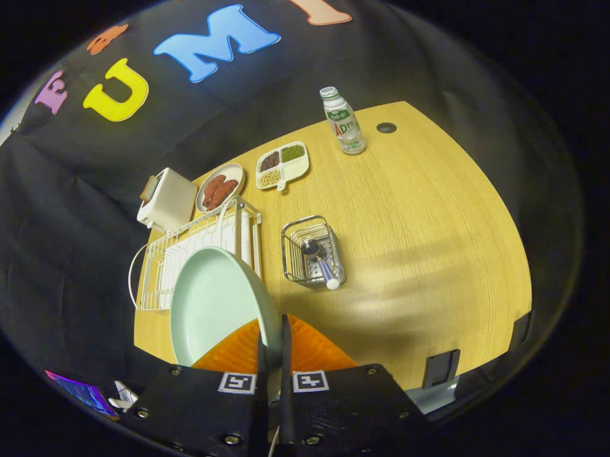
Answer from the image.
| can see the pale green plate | yes |
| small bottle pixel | column 343, row 122 |
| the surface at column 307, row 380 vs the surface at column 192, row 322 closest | surface at column 307, row 380 |
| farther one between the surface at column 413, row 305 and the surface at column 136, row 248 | surface at column 136, row 248 |
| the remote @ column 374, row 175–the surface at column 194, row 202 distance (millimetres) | can't see any remote |
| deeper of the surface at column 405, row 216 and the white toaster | white toaster |
